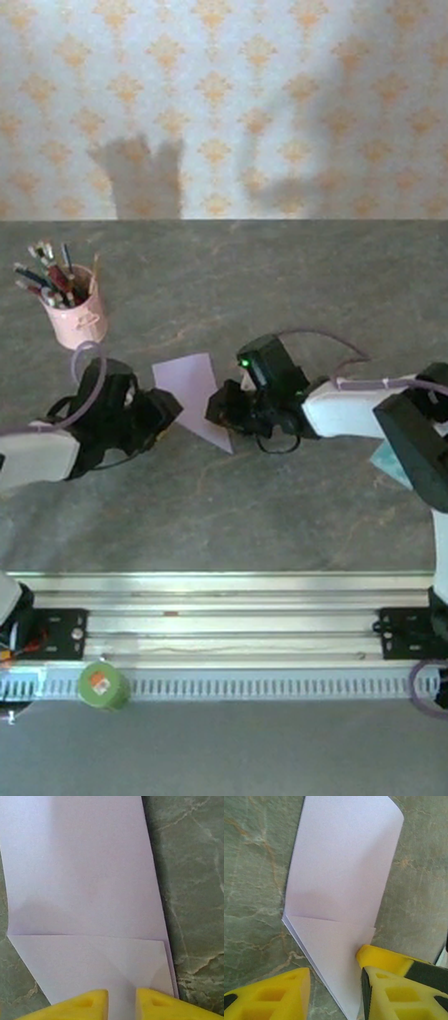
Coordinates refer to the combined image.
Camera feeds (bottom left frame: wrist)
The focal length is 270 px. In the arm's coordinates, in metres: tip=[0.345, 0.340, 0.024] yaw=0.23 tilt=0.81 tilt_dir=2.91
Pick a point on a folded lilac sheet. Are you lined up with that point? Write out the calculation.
Folded lilac sheet: at (78, 852)
Spot straight below the gripper: (131, 997)
Error right in the picture: about -0.027 m
Error up in the picture: about 0.052 m
Picture right, in the arm's axes = (cos(yaw), sin(yaw)) = (cos(0.23), sin(0.23)) = (0.974, 0.228)
Picture up, in the arm's axes = (-sin(yaw), cos(yaw)) = (-0.228, 0.974)
Move = error right * picture right + error up * picture up = -0.027 * (0.974, 0.228) + 0.052 * (-0.228, 0.974) = (-0.038, 0.044) m
Target = tip + move = (0.345, 0.340) + (-0.038, 0.044) = (0.307, 0.384) m
Length of the move = sqrt((-0.038)^2 + 0.044^2) = 0.058 m
Lined up (within 0.02 m)? 0.058 >= 0.02, so no
